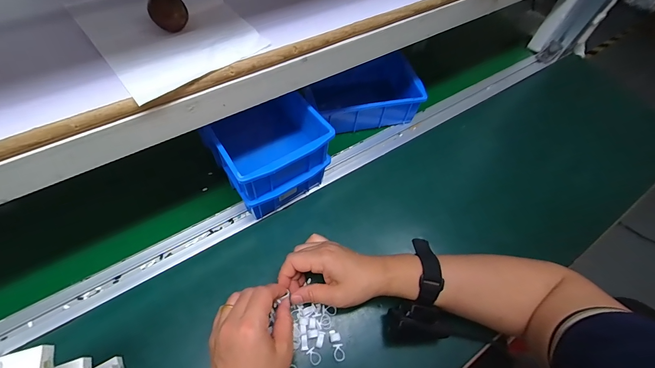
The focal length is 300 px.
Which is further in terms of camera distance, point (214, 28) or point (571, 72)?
point (571, 72)

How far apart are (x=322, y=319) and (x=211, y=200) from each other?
375 millimetres

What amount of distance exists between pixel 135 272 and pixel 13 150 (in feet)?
0.74

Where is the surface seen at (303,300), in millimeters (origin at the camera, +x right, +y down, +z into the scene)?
(-29, 135, 353)

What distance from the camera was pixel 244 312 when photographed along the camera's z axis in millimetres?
293

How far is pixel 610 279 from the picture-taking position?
112.2cm

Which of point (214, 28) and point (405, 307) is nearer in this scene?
point (214, 28)

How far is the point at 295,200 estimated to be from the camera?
18.26 inches

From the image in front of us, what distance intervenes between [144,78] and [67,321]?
0.30 m

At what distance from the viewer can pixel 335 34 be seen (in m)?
0.32

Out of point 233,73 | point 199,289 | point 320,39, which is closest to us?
point 233,73

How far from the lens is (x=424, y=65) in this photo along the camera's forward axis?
1009 mm

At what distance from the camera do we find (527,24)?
70.5cm

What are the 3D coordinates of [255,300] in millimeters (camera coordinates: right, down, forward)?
(-72, 116, 301)

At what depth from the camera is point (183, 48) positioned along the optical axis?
278 mm

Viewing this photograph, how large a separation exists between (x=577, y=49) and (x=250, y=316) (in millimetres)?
858

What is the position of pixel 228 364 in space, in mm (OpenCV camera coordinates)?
(-90, 164, 276)

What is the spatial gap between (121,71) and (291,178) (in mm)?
211

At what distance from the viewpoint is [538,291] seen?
0.34 meters

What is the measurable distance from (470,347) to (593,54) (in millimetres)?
1952

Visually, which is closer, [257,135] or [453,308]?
[453,308]

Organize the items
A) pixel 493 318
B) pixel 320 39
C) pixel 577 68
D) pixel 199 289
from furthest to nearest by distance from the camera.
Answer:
pixel 577 68 > pixel 199 289 > pixel 493 318 > pixel 320 39

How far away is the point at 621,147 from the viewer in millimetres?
796
